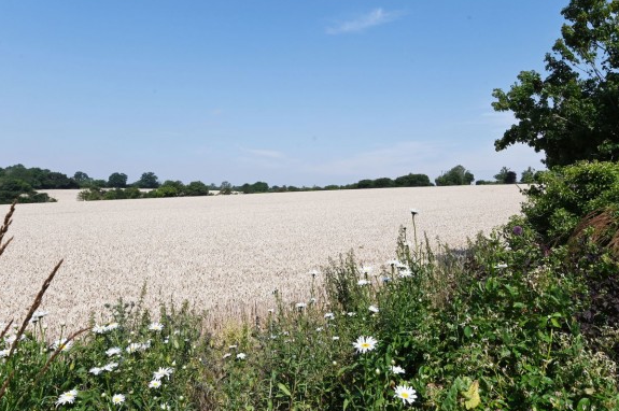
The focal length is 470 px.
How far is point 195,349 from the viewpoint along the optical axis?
3796 mm

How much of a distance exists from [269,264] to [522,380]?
8.17m

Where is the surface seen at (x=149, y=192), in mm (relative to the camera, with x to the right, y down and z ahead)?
(-15351, -1324, 46573)

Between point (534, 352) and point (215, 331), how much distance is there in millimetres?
3666

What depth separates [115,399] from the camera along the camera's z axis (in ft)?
9.54

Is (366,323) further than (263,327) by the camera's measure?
No

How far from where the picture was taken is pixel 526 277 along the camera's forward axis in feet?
13.2

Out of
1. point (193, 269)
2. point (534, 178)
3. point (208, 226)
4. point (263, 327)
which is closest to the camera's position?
point (263, 327)

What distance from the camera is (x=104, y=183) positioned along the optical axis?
53.1 metres

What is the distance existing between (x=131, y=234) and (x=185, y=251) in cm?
516

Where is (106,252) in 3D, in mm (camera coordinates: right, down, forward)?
(-5466, 1254, 13200)

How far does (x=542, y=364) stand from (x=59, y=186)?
57019 mm

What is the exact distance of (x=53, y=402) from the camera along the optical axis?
3.16 m

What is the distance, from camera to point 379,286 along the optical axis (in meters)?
5.16

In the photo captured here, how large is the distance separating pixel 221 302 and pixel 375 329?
160 inches

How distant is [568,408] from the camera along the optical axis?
8.58 ft

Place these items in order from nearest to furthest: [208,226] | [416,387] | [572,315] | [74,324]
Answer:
[416,387] < [572,315] < [74,324] < [208,226]

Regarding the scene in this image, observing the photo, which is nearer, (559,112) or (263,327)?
(263,327)

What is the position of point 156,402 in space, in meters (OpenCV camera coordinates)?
(-0.94, 1.22, 3.04)

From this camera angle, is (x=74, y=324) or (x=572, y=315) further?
(x=74, y=324)

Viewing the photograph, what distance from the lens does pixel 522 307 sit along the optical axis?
352 cm

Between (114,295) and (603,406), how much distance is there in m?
7.47

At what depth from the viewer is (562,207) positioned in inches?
299
